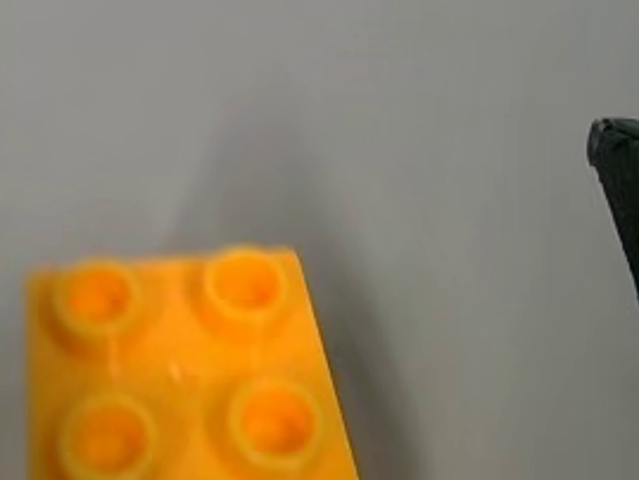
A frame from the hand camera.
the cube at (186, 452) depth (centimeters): 10.0
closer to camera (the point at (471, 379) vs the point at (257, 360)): point at (257, 360)
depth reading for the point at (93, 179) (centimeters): 16.0
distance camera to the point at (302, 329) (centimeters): 11.1
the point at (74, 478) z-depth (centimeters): 9.3
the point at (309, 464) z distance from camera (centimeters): 10.0
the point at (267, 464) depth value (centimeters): 9.9
